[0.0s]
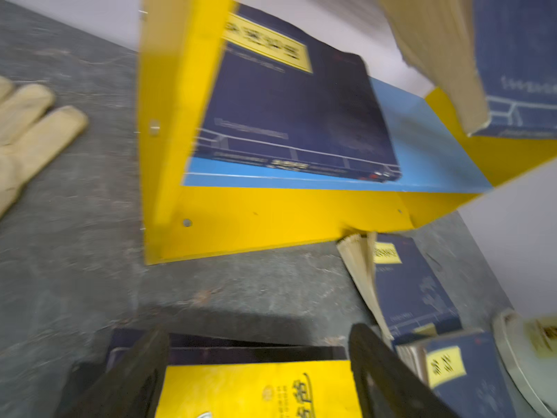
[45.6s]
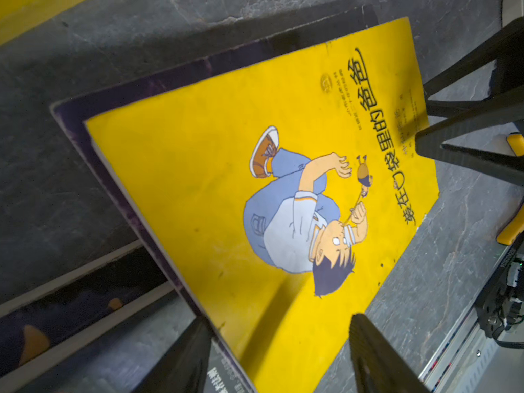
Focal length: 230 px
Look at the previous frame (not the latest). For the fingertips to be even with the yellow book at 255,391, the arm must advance 3 cm.
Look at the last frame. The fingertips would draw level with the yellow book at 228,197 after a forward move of 2 cm.
